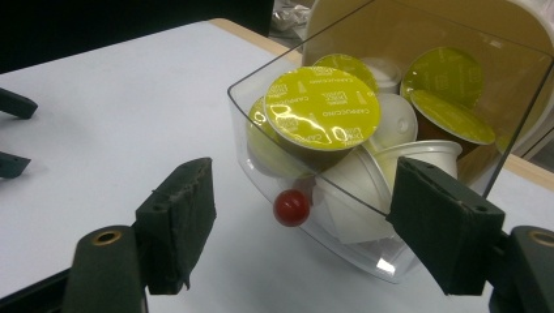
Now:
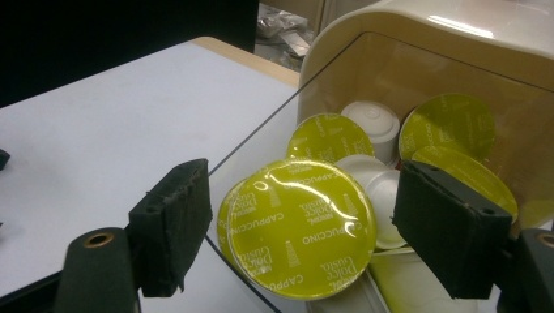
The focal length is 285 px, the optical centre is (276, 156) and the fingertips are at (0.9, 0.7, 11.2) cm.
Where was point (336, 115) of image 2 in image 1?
[349, 57]
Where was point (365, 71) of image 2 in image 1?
[374, 32]
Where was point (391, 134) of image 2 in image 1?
[395, 81]
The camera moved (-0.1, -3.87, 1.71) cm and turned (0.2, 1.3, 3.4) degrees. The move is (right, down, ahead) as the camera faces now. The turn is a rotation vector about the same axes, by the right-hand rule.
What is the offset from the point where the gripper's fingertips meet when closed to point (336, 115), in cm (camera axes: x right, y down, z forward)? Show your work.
Match in image 1: (349, 57)
Lens distortion: small
With the camera's turn undone = (349, 57) rotated by (-0.2, -1.3, -3.4) degrees = (336, 55)
Disparity in y = 55 - 115 = -60 px
Pixels from centre = 55 - 156 = -101 px
Depth = (focal length * move down - pixels from centre * move ahead) / disparity = (285 * (-3.87) - (-101) * 1.71) / (-60) = (-1102.95 - (-172.71)) / (-60) = -930.24 / (-60) = 15.5 cm
Right of the camera = (x - centre x) * depth / focal length = (336 - 276) * 15.5 / 285 = 3.3 cm
Down from the camera = (y - centre y) * depth / focal length = (115 - 156) * 15.5 / 285 = -2.2 cm
From the fingertips = (right, down, depth) - fingertips = (3.3, -2.2, 15.5) - (0.9, 0.7, 11.2) = (2.4, -2.9, 4.3) cm
If I closed now, would that point be between the fingertips? no
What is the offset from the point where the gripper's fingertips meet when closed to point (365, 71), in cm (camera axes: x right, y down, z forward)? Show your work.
Match in image 1: (374, 32)
Lens distortion: small
With the camera's turn undone = (374, 32) rotated by (-0.2, -1.3, -3.4) degrees = (359, 29)
Disparity in y = 29 - 71 = -42 px
Pixels from centre = 29 - 156 = -127 px
Depth = (focal length * move down - pixels from centre * move ahead) / disparity = (285 * (-3.87) - (-127) * 1.71) / (-42) = (-1102.95 - (-217.17)) / (-42) = -885.78 / (-42) = 21.1 cm
Right of the camera = (x - centre x) * depth / focal length = (365 - 276) * 21.1 / 285 = 6.6 cm
Down from the camera = (y - centre y) * depth / focal length = (71 - 156) * 21.1 / 285 = -6.3 cm
From the fingertips = (right, down, depth) - fingertips = (6.6, -6.3, 21.1) - (0.9, 0.7, 11.2) = (5.7, -7.0, 9.9) cm
If I closed now, would that point be between the fingertips? no
